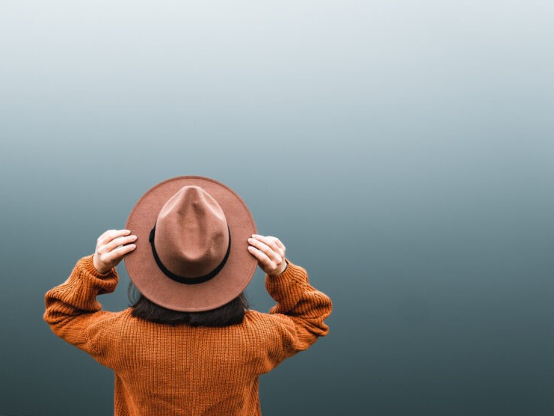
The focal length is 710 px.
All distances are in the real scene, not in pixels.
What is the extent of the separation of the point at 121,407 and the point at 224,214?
21.7 inches

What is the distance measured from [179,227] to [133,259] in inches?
7.1

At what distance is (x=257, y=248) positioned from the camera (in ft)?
5.28

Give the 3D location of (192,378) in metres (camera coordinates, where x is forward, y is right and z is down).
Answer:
(1.53, -0.18, 0.38)

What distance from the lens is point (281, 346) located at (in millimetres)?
1621

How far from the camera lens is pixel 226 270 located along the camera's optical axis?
157cm

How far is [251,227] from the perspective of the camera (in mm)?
1659

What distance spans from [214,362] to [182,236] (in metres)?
0.30

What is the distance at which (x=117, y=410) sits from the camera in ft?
5.59

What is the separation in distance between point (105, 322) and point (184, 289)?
0.20 metres

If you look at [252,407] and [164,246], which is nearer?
[164,246]

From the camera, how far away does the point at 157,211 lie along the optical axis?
163 cm

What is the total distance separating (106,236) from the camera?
160cm

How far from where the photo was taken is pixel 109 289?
160 cm

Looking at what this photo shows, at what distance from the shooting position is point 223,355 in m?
1.54

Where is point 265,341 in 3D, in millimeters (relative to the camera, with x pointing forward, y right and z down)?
(1580, -25, 298)

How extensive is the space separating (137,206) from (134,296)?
0.21m

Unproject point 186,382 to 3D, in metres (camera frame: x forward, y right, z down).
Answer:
(1.54, -0.20, 0.39)

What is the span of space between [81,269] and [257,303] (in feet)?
10.8
